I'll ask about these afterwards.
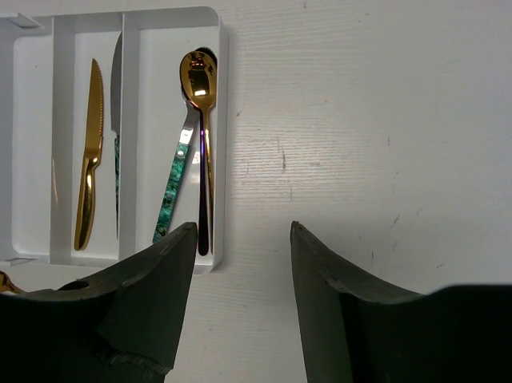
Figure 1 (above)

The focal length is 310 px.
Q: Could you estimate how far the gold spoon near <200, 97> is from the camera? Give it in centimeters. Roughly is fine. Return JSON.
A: {"result_cm": 32}
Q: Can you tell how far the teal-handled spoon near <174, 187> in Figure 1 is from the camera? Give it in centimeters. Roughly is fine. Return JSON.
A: {"result_cm": 33}
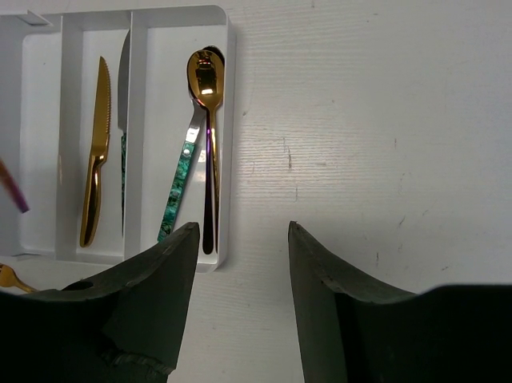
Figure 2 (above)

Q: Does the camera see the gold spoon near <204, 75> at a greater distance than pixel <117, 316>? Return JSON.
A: {"result": true}
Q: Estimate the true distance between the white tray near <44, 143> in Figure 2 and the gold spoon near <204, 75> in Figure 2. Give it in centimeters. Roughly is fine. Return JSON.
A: {"result_cm": 22}
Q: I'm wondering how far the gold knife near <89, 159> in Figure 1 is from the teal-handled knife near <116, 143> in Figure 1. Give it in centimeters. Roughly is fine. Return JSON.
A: {"result_cm": 4}
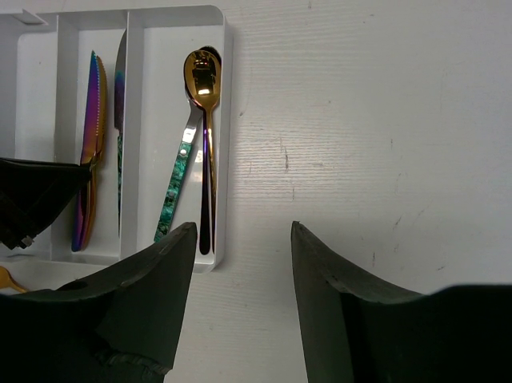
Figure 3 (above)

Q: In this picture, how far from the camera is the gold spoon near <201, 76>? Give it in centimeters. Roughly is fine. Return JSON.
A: {"result_cm": 31}
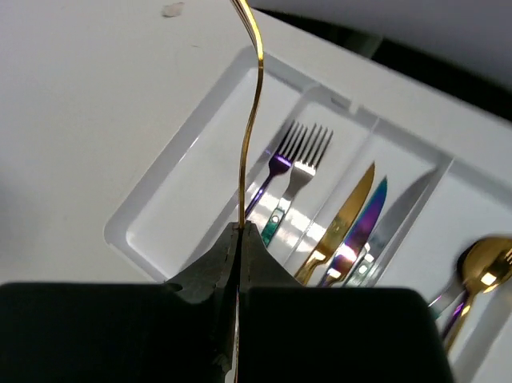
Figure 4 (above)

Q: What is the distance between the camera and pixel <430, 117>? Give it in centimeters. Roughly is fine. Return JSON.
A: {"result_cm": 34}
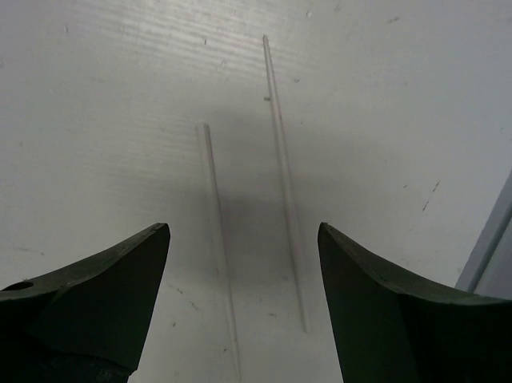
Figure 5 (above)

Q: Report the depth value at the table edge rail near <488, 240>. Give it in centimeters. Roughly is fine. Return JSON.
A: {"result_cm": 27}
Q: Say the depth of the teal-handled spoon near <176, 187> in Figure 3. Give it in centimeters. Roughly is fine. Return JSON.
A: {"result_cm": 33}
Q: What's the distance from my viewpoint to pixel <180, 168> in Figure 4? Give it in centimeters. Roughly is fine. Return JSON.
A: {"result_cm": 37}
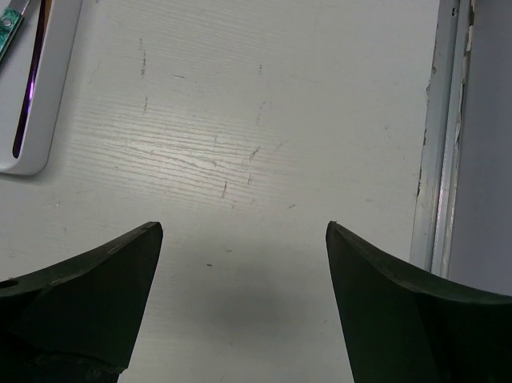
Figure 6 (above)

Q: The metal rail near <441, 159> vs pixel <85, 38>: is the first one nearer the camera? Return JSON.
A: {"result": false}
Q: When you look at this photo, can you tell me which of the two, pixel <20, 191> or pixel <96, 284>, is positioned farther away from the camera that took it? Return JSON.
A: {"result": "pixel <20, 191>"}
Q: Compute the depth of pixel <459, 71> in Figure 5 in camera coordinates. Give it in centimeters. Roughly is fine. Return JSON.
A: {"result_cm": 21}
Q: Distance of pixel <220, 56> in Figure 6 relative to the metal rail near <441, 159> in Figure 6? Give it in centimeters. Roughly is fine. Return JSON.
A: {"result_cm": 25}
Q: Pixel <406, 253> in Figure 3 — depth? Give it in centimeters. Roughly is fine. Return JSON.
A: {"result_cm": 31}
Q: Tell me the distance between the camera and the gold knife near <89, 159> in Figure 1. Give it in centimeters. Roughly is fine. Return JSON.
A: {"result_cm": 35}
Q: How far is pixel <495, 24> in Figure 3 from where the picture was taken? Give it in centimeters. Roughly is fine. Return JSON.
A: {"result_cm": 29}
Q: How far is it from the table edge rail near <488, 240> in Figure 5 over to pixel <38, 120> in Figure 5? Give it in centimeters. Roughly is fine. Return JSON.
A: {"result_cm": 36}
